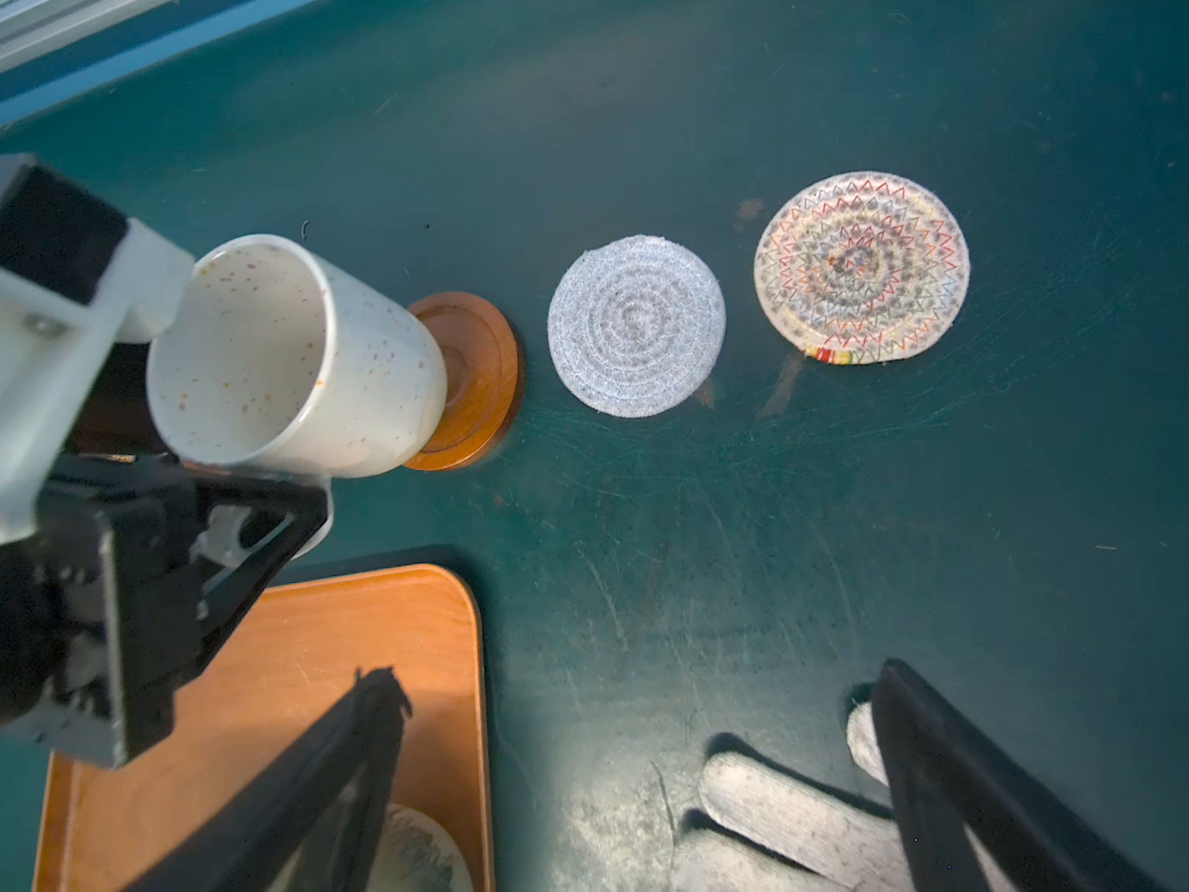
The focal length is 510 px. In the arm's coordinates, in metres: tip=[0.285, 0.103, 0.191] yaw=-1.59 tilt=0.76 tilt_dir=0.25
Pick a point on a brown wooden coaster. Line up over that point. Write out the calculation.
Brown wooden coaster: pixel (482, 379)
Where the gripper would land: (708, 601)
Gap right in the picture ≈ -0.131 m
Gap up in the picture ≈ 0.121 m
Picture right, in the arm's axes = (cos(yaw), sin(yaw)) = (cos(-1.59), sin(-1.59)) = (-0.019, -1.000)
Picture up, in the arm's axes = (-sin(yaw), cos(yaw)) = (1.000, -0.019)
Move = gap right * picture right + gap up * picture up = -0.131 * (-0.019, -1.000) + 0.121 * (1.000, -0.019) = (0.123, 0.129) m
Goal = tip + move = (0.285, 0.103) + (0.123, 0.129) = (0.408, 0.232) m
Distance to move = sqrt(0.123^2 + 0.129^2) = 0.178 m
Lined up to begin with (within 0.02 m)? 0.178 >= 0.02, so no
